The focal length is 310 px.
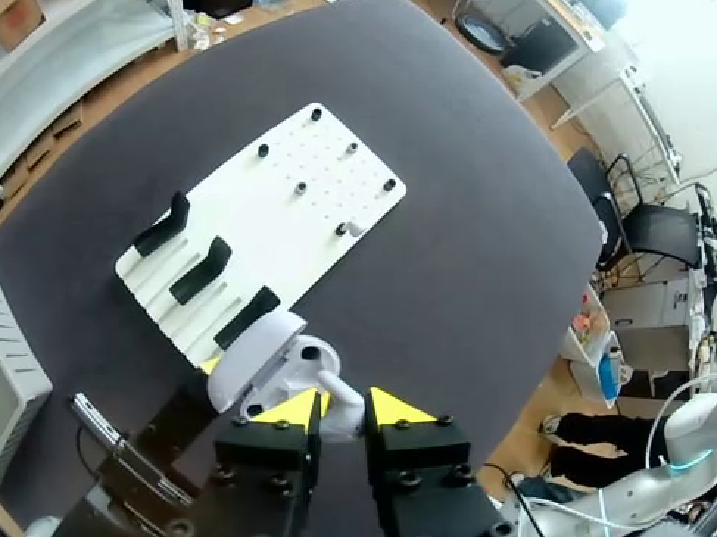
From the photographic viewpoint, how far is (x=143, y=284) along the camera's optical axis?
251 millimetres

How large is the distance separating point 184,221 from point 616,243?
1511 mm

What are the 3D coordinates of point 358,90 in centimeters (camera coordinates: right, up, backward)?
(0.1, 24.1, -37.1)

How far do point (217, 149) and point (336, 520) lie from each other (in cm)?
44.2

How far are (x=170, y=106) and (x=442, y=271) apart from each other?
1.283 ft

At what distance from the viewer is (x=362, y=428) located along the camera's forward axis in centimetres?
9.7

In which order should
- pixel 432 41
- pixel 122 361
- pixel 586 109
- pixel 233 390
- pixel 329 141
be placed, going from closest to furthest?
pixel 233 390, pixel 122 361, pixel 329 141, pixel 432 41, pixel 586 109

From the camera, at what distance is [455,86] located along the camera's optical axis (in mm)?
435

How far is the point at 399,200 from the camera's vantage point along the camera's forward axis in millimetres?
359

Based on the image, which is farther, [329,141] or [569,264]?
[569,264]

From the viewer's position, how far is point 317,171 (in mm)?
326

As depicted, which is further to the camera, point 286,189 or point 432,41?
point 432,41

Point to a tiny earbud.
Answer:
[330, 384]

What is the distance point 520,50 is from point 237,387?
90.32 inches

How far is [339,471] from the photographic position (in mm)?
283

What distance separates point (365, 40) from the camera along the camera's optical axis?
39.7cm

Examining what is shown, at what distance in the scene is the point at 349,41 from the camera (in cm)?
38.6

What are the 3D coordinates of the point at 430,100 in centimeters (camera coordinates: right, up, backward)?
(10.8, 25.1, -40.8)
